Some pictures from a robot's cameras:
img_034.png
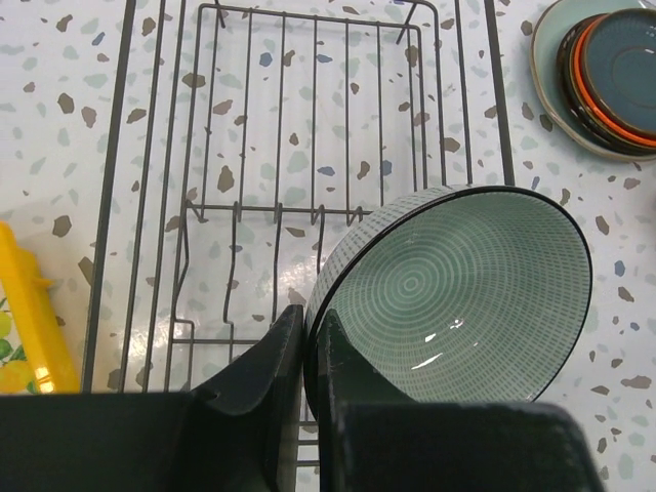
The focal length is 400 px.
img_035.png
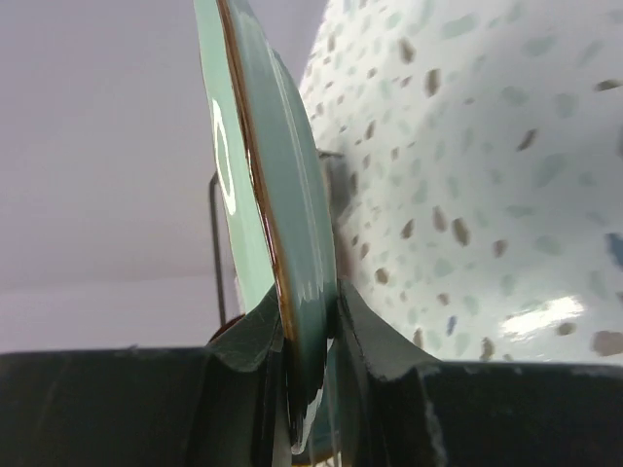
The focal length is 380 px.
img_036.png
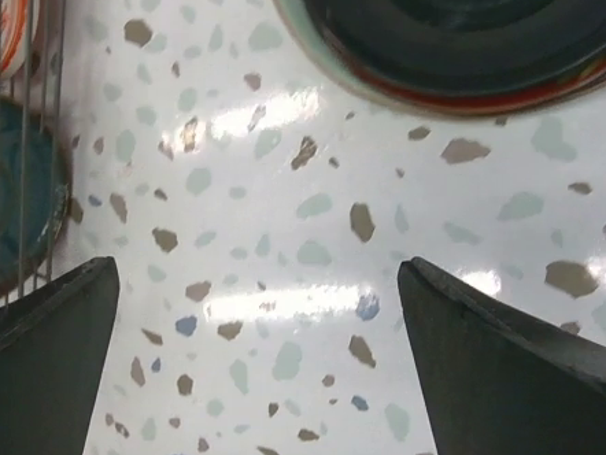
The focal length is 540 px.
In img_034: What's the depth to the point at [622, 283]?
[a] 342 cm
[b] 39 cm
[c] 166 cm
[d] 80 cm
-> b
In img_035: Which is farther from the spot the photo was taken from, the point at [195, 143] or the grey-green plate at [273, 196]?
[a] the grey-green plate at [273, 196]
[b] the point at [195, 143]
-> b
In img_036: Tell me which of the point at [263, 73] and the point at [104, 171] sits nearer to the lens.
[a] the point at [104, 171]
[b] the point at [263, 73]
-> b
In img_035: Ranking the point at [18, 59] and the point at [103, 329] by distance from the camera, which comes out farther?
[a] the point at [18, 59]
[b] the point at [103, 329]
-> b
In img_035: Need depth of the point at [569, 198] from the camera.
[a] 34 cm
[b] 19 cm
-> b
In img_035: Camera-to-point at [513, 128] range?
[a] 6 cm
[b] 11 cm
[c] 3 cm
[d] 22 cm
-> d
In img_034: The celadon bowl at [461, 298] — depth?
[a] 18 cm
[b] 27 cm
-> a
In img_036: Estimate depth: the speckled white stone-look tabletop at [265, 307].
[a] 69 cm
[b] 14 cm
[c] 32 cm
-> c
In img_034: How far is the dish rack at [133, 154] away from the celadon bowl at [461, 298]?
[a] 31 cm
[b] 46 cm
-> a
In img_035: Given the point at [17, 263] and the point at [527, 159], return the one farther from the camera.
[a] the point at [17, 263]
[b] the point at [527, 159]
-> a
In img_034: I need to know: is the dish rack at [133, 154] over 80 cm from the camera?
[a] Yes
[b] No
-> b
